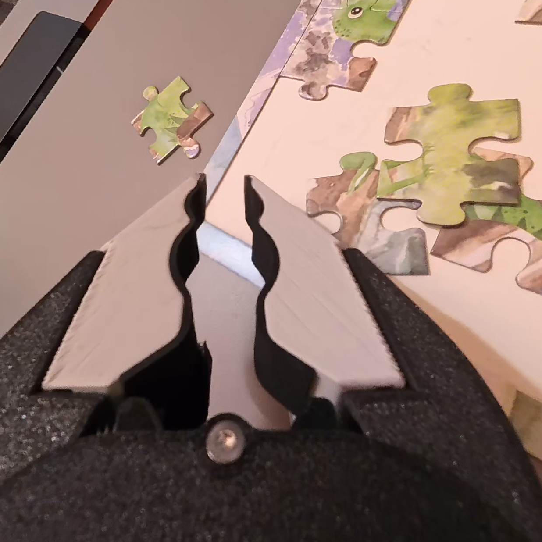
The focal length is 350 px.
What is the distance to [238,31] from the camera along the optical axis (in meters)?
0.201

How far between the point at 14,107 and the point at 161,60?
0.543 feet

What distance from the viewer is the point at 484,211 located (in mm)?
140

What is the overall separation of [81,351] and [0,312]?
0.215 meters

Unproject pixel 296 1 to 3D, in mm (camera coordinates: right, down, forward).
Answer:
(15, -162, 189)

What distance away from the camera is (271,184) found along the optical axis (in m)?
0.174

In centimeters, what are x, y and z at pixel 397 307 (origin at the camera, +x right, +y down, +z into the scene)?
(2.7, 0.7, 8.4)

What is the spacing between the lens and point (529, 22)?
0.475 feet

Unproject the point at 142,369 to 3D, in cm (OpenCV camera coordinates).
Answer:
(-2.4, 1.7, 6.7)

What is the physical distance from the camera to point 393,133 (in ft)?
0.512

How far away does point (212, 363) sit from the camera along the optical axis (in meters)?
0.167

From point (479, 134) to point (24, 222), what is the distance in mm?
280

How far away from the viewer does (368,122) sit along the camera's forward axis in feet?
0.534

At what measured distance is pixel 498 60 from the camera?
147 mm

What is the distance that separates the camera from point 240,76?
7.60 inches
